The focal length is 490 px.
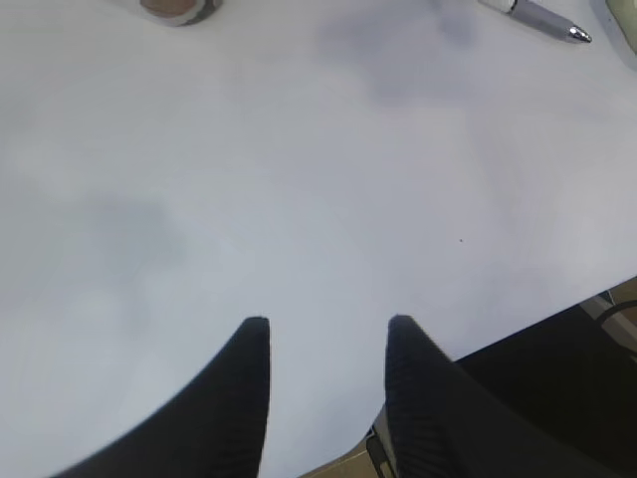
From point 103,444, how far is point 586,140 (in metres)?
0.376

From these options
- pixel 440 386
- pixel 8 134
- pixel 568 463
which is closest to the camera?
pixel 568 463

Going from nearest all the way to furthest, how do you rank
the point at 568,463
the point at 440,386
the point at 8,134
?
the point at 568,463, the point at 440,386, the point at 8,134

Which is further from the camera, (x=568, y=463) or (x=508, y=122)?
(x=508, y=122)

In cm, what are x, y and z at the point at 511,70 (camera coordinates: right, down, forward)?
(12.5, -9.9, 32.0)

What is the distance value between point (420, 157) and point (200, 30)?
165mm

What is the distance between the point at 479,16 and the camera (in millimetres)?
319

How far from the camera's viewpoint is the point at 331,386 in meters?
0.328

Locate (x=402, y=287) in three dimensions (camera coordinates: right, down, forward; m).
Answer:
(0.055, 0.043, 0.326)

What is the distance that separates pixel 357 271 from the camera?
325 mm

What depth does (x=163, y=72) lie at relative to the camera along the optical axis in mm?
319

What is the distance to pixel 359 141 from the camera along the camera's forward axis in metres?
0.322

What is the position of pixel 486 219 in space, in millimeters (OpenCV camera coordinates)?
(110, -2, 324)

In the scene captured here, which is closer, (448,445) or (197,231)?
(448,445)

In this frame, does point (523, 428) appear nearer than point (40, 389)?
Yes

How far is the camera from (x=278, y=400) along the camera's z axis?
1.076 feet

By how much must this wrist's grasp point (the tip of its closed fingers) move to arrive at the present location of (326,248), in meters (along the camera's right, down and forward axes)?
(0.003, -0.015, 0.204)

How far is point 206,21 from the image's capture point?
31.8 centimetres

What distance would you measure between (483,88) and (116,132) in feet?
0.788

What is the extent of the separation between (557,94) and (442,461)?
30.8 centimetres

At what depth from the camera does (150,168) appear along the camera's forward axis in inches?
12.66

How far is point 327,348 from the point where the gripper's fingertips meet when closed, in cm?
21.3

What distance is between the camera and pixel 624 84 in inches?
12.65

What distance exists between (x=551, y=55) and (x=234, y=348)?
308 mm

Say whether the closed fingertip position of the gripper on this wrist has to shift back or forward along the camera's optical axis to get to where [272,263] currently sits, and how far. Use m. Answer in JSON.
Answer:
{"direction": "forward", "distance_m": 0.204}

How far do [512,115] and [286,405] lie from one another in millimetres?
243

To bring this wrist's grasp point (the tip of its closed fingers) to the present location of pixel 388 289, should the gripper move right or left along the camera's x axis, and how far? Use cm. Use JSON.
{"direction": "right", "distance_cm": 4.4}
